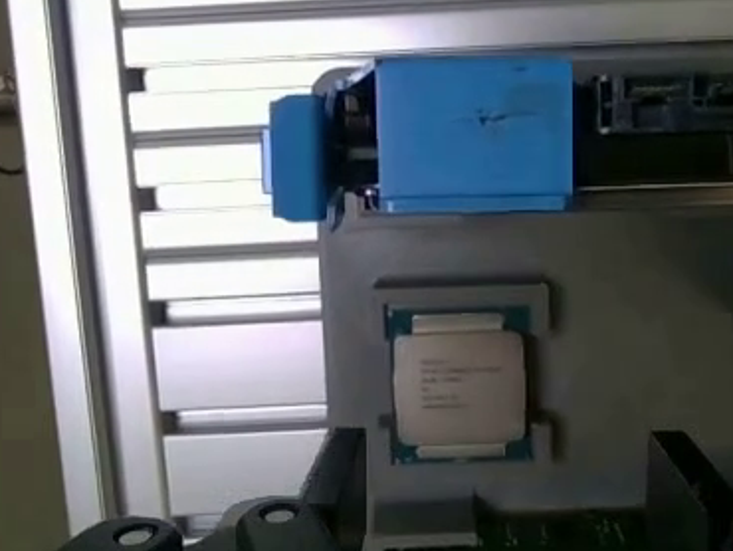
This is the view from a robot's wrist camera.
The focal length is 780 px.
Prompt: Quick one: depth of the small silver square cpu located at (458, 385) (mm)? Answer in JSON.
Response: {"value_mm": 252}

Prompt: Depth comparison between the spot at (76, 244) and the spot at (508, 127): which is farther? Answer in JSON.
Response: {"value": "spot at (76, 244)"}

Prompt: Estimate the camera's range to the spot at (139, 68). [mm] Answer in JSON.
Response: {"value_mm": 265}

